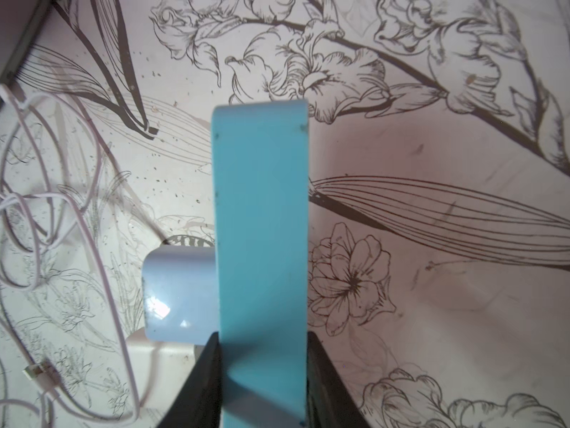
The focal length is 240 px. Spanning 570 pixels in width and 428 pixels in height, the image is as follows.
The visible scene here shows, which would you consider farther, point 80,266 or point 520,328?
point 80,266

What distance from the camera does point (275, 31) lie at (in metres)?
0.155

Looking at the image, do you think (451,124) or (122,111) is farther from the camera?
(122,111)

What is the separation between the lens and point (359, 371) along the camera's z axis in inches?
6.01

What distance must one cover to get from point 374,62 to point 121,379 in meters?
0.288

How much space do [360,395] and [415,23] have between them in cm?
20.3

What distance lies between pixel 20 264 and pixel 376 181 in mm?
327

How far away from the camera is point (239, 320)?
0.267 ft

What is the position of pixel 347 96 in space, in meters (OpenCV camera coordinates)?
(0.036, -0.066, 0.148)

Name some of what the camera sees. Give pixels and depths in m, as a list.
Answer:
- pale charger (178, 296): 0.108 m
- blue power strip (260, 222): 0.076 m

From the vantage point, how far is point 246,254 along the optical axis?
78mm

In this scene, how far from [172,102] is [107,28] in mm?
89

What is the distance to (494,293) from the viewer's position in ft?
0.451

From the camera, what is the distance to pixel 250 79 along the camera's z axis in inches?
6.26

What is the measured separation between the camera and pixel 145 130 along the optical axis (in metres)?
0.178

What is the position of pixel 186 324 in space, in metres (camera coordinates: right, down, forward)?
(-0.047, 0.048, 0.110)

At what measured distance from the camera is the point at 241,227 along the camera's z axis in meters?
0.077
